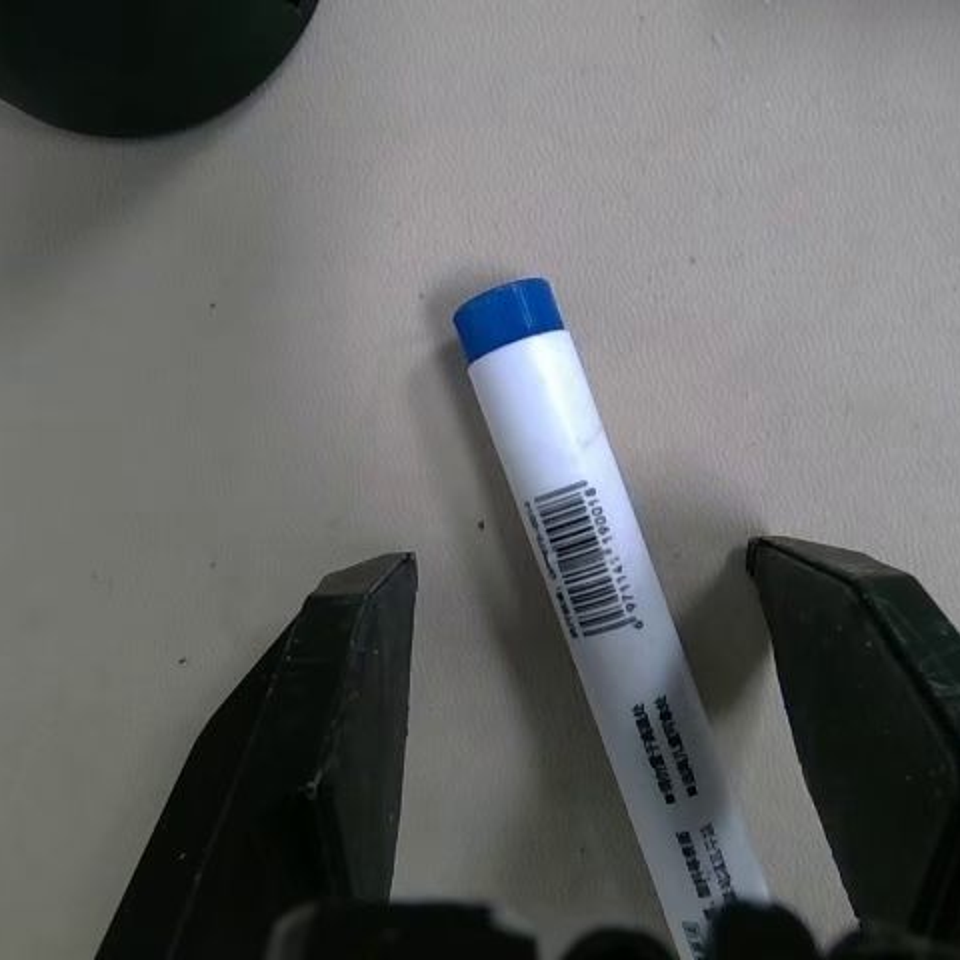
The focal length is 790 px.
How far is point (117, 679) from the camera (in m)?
0.115
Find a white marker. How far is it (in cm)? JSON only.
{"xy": [577, 503], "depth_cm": 9.5}
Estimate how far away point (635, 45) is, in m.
0.109
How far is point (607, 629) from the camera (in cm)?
9.5
